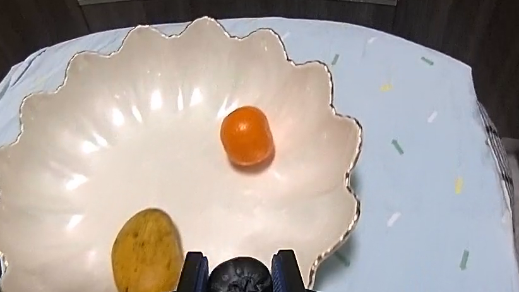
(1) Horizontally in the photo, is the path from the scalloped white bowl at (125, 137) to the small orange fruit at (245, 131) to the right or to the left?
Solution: Right
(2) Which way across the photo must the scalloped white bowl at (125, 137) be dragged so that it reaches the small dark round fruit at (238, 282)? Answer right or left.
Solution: Right
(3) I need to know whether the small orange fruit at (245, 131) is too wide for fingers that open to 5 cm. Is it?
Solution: No
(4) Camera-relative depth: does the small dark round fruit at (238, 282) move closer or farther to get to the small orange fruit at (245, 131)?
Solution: Farther
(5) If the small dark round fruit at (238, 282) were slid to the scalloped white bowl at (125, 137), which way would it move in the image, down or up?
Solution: Up
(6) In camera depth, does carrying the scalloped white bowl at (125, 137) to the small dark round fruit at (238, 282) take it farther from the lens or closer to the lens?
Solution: Closer
